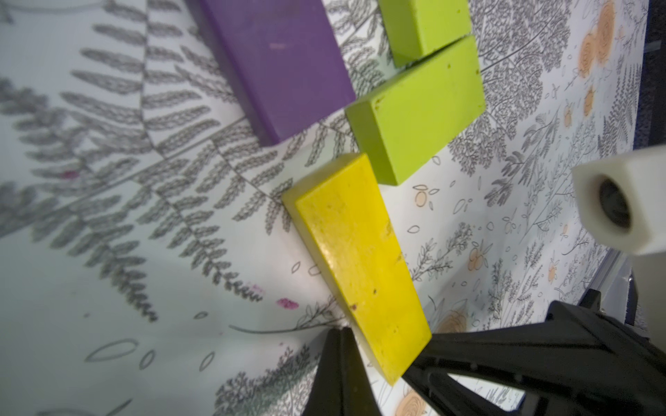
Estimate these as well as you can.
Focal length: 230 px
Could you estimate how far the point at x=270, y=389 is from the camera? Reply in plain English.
About 3.4 inches from the camera.
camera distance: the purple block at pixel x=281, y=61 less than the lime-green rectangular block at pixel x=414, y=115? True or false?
True.
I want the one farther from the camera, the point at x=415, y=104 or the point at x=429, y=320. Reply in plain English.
The point at x=429, y=320 is the more distant one.
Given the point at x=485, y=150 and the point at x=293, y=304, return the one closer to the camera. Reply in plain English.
It looks like the point at x=293, y=304 is nearer.
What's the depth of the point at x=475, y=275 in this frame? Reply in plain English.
About 5.9 inches from the camera.
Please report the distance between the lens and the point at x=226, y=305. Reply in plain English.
I'd say 2.9 inches.
